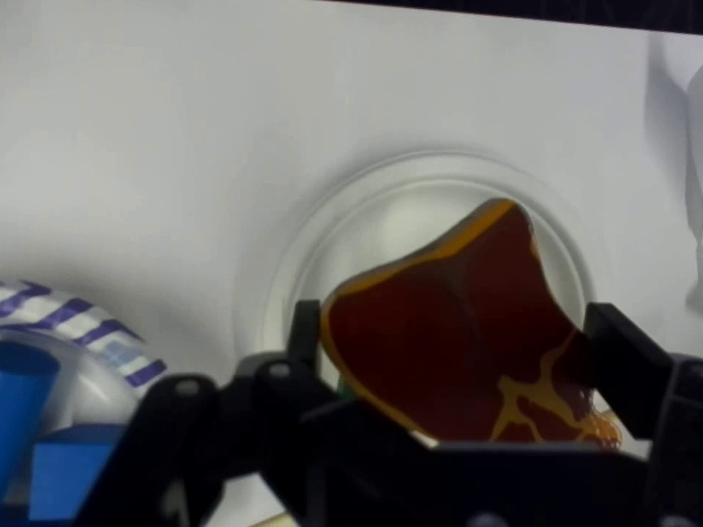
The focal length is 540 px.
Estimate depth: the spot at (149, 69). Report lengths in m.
0.217 metres.

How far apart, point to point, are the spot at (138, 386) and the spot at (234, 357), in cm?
5.1 centimetres.

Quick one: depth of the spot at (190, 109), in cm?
22.1 centimetres.

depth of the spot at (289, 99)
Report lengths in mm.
227 millimetres.

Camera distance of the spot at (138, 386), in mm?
187 millimetres.

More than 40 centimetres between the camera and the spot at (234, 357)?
No.

